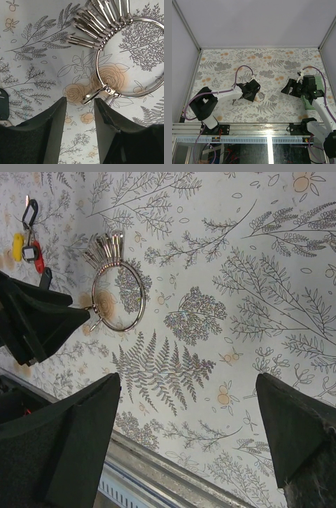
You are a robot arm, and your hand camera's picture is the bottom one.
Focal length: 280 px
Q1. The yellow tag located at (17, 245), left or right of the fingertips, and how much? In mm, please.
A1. 281 mm left

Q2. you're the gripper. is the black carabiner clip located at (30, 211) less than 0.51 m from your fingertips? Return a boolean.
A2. True

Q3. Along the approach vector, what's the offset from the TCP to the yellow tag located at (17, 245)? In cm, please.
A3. 32.0 cm

